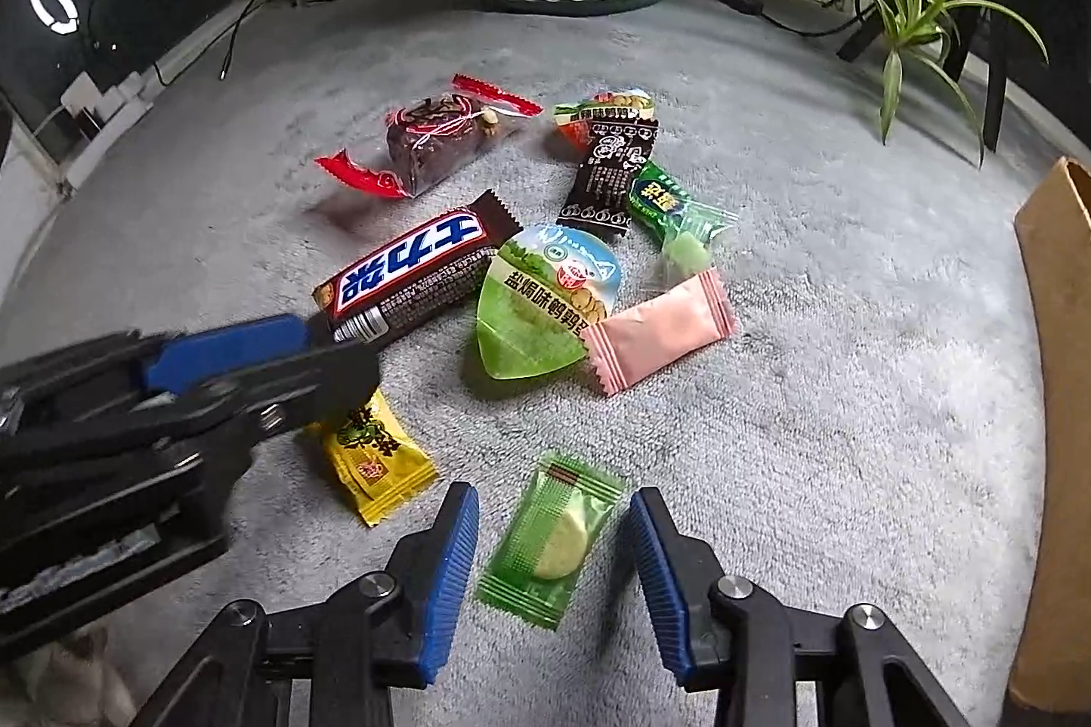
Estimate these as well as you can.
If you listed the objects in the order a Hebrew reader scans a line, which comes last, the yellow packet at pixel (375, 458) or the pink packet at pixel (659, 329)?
the yellow packet
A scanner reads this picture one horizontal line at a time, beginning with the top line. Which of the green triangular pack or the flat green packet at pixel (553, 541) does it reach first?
the green triangular pack
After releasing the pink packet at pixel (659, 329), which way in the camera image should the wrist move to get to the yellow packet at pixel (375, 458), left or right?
left
